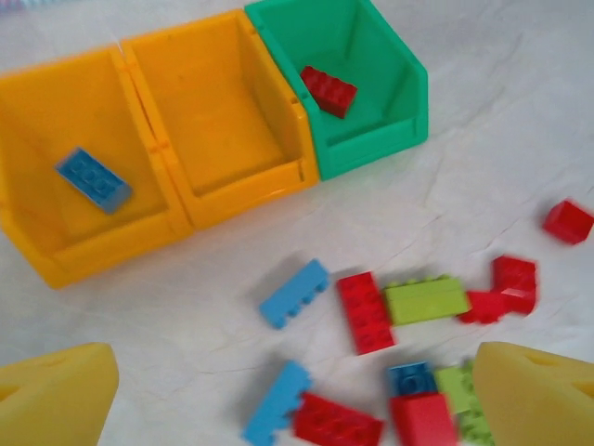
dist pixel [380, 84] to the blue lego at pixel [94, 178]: 29.7 cm
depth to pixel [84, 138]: 36.9 cm
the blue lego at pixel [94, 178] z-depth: 33.0 cm
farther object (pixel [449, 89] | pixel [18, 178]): pixel [449, 89]
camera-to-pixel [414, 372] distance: 28.6 cm
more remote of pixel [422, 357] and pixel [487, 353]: pixel [422, 357]
